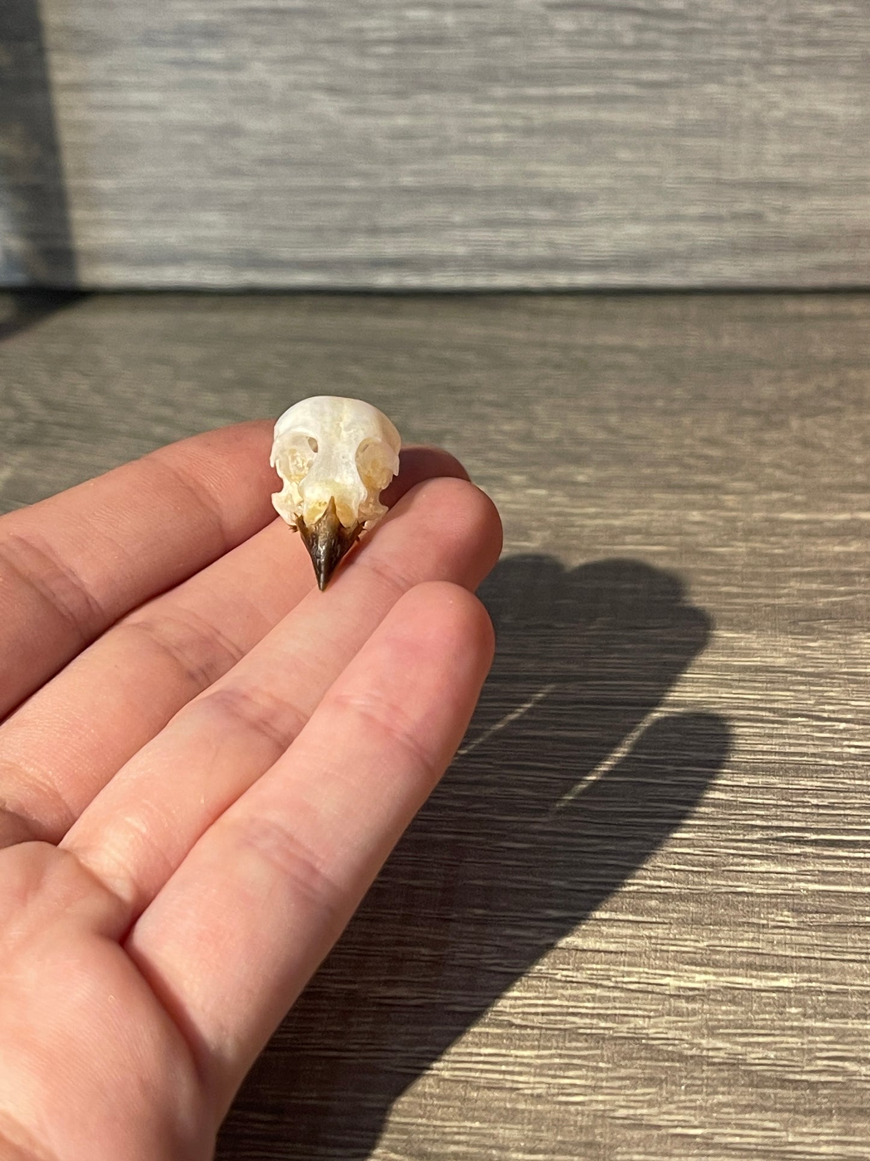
I'd like to know the width of the bird skull at <332, 474>. Use millimetres. Leave out the unit. -> 17
What's the range from the camera to the bird skull at <332, 474>? Use millimetres. Leave out the unit. -> 263
